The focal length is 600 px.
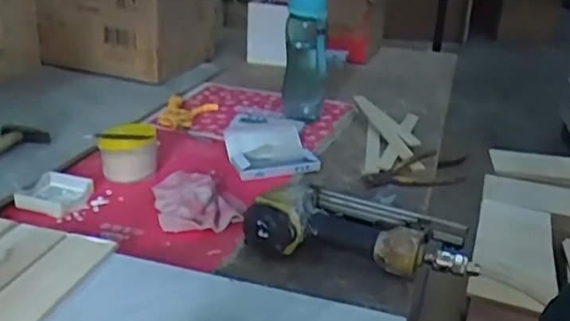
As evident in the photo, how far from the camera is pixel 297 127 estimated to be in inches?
41.61

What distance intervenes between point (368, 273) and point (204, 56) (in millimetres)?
1083

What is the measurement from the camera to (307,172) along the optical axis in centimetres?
91.8

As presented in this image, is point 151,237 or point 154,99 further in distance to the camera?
point 154,99

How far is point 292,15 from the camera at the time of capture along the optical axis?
3.538 ft

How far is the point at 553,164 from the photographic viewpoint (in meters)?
1.056

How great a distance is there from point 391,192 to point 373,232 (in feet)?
0.566

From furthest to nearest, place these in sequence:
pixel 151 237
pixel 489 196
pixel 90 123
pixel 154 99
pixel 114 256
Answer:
1. pixel 154 99
2. pixel 90 123
3. pixel 489 196
4. pixel 151 237
5. pixel 114 256

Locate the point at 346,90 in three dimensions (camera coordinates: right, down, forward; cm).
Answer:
(16.0, -18.2, 154.1)

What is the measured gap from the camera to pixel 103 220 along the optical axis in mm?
772

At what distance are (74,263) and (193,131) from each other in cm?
46.6

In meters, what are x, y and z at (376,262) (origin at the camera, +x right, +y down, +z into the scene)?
(0.102, 0.113, 0.664)

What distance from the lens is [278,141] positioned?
996 mm

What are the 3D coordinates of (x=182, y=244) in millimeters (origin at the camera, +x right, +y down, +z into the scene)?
(-122, 100, 721)

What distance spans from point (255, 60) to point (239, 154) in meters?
0.583

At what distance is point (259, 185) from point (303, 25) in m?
0.341

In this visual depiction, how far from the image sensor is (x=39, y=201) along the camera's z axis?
78.0 centimetres

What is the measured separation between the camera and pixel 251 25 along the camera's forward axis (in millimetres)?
1469

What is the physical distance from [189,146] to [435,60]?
0.979 m

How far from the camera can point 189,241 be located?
0.722m

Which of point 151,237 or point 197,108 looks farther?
point 197,108

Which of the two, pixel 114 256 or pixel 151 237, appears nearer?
pixel 114 256

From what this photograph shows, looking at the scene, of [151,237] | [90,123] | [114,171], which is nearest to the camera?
[151,237]
